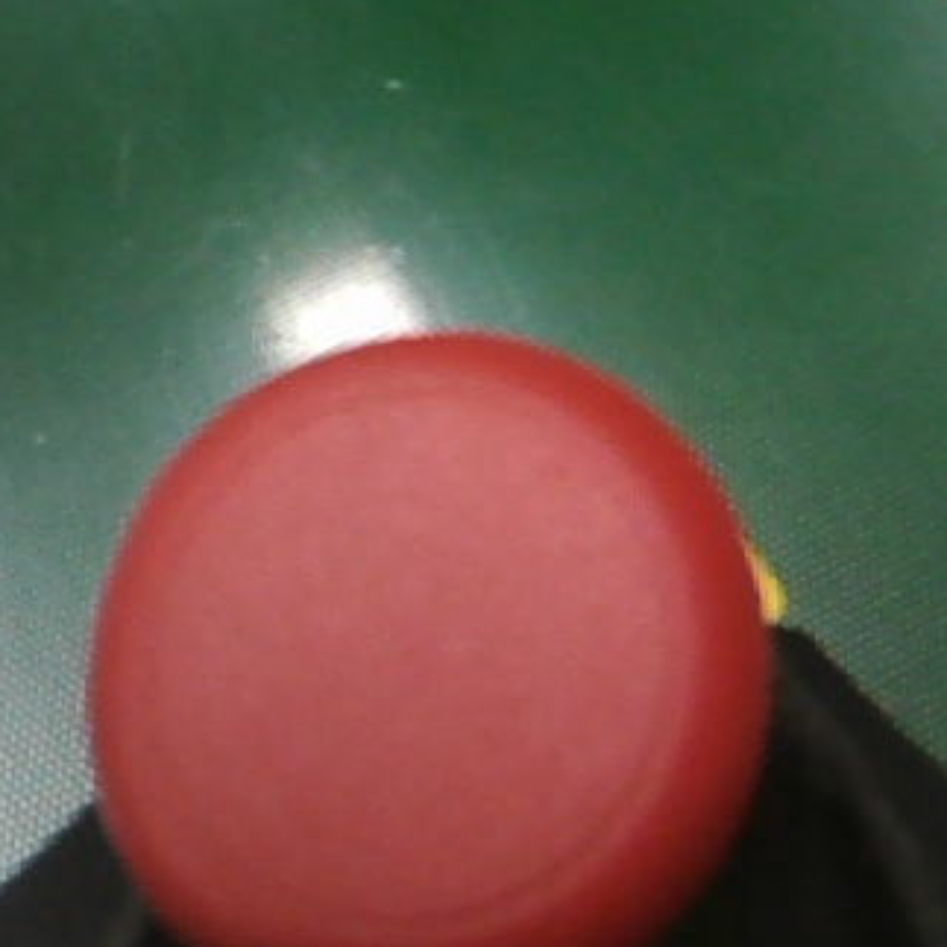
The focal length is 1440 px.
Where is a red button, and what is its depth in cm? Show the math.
Location: (432, 664)
Opposite edges: (92, 683), (766, 683)
Size in the image = 766 − 92 = 674 px
Real size ≈ 3.7 cm
Distance from the camera = focal length × real size / size in the image = 1440 × 3.7 / 674 = 7.9 cm
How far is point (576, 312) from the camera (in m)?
0.165
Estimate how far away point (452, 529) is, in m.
0.079
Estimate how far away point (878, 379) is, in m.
0.160
